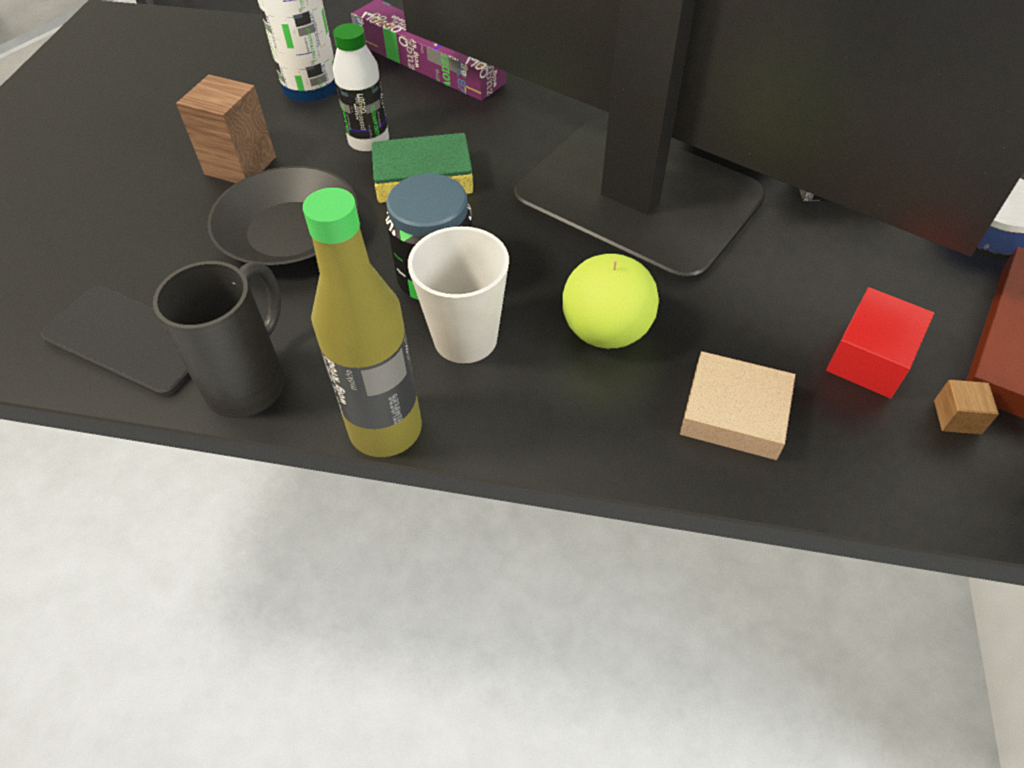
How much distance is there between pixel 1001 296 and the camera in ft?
2.243

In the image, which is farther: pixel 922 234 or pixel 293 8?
pixel 293 8

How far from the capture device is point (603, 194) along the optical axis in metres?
0.793

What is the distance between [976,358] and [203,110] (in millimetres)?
745

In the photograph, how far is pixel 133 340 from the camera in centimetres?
68.6

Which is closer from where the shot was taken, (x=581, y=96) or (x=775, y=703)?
(x=581, y=96)

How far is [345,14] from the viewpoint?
1890 millimetres

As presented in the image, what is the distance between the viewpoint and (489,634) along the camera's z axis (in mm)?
1422

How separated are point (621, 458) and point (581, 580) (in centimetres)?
92.2

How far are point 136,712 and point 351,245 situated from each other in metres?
1.228

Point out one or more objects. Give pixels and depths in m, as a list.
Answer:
- box [423, 52]: 0.923 m
- mug [226, 343]: 0.577 m

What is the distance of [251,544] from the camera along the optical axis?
1535 mm

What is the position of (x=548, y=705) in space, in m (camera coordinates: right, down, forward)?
(0.063, 0.556, 1.346)

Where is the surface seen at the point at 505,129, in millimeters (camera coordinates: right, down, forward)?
(-7, -288, 880)

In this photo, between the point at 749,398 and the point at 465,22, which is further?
the point at 465,22

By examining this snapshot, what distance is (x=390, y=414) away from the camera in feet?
1.900

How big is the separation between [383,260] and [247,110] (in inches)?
8.47

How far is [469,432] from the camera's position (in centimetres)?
63.4
